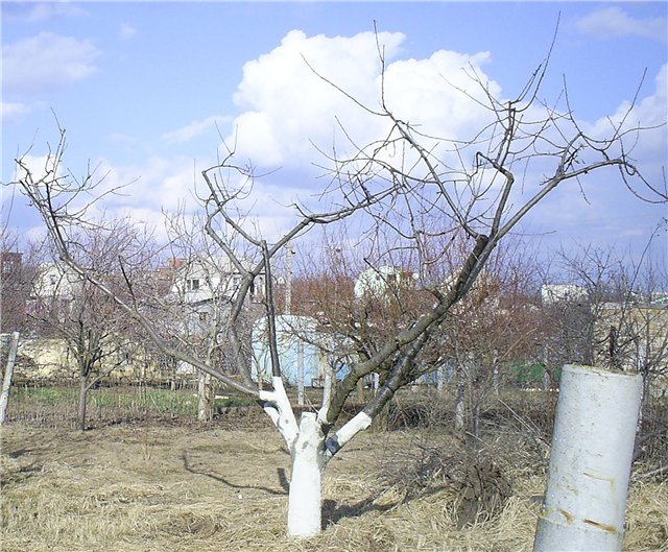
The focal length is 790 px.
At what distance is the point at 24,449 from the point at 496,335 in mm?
6217

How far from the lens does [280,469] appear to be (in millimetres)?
9102

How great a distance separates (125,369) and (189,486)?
8894 millimetres

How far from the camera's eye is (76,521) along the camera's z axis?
5887mm

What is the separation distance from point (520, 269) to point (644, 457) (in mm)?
6504

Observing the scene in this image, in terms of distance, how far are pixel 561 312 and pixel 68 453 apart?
7025 millimetres

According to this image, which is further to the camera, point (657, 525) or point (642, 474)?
point (642, 474)

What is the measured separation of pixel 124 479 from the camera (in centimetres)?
809

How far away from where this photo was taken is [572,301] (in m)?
11.5

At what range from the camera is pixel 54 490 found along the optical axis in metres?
7.16

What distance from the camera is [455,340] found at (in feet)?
29.5

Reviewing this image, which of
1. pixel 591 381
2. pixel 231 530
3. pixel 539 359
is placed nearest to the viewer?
pixel 591 381

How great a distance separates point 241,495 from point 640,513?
11.6 feet

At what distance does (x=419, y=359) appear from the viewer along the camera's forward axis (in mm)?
9539

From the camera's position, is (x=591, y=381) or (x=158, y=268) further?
(x=158, y=268)

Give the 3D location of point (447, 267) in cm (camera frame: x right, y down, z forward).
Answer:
(167, -12, 1159)

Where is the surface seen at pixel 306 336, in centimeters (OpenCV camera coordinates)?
(-48, 105, 1359)

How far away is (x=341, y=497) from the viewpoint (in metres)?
6.69

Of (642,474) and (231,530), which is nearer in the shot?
(231,530)

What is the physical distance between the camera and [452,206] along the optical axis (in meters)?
4.12

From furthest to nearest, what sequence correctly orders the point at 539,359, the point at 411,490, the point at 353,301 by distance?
the point at 353,301 > the point at 539,359 > the point at 411,490

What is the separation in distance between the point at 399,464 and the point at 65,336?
685cm

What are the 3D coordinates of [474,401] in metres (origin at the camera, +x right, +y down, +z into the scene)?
(1.42, 1.27, 7.97)
